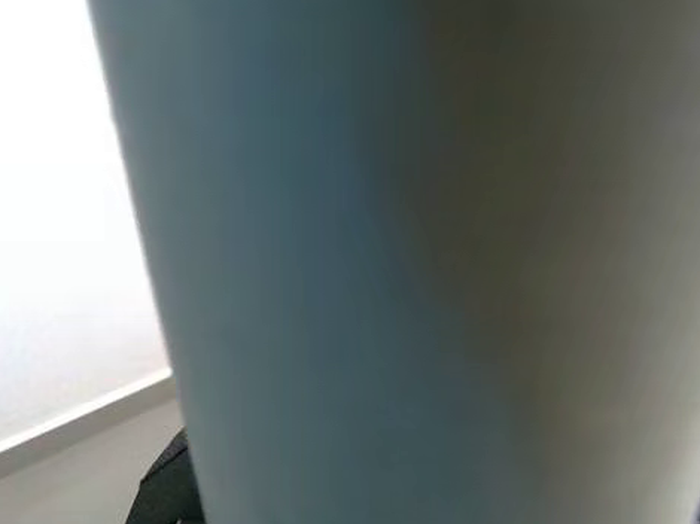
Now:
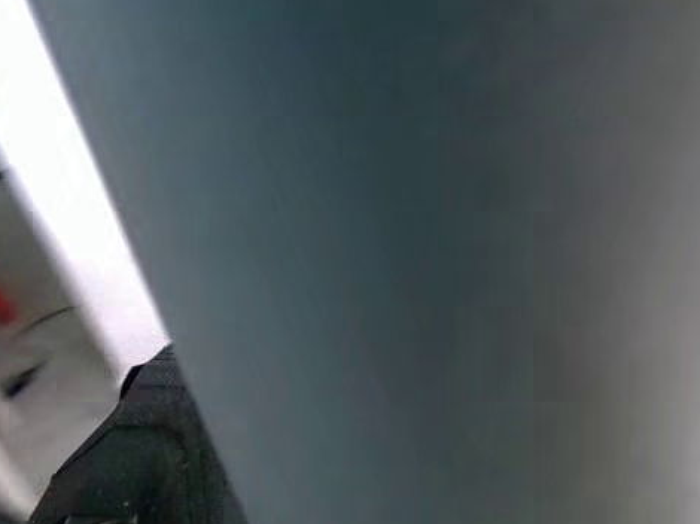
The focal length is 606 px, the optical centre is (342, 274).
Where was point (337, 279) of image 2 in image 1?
out of view
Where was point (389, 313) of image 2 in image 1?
out of view
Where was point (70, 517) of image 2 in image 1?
on the gripper
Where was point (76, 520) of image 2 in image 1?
on the gripper
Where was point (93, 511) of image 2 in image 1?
on the gripper
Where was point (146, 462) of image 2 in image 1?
on the gripper
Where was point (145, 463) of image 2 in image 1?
on the gripper
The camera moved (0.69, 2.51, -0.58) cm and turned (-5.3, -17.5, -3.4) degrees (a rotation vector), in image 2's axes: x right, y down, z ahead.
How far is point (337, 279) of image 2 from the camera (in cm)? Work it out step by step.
In image 1: out of view, so can't triangulate
Depth: about 5.2 cm
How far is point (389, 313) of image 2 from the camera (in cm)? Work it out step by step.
In image 1: out of view, so can't triangulate
Depth: about 5.3 cm
